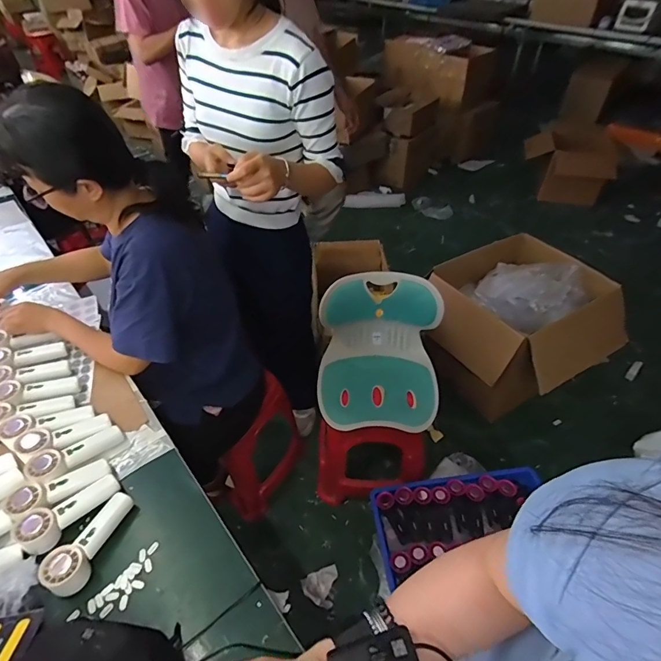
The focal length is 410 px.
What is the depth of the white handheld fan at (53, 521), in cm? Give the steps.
Endpoints: (23, 551), (111, 474)
Actual span ≈ 19.6 cm
Span in pixels = √((111 - 23)² + (551 - 474)²) = 117 px
Depth = focal length × actual span / span in pixels = 410 × 19.6 / 117 = 68.7 cm
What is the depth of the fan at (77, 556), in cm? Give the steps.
Endpoints: (41, 585), (133, 502)
Actual span ≈ 19.9 cm
Span in pixels = √((133 - 41)² + (585 - 502)²) = 124 px
Depth = focal length × actual span / span in pixels = 410 × 19.9 / 124 = 65.8 cm
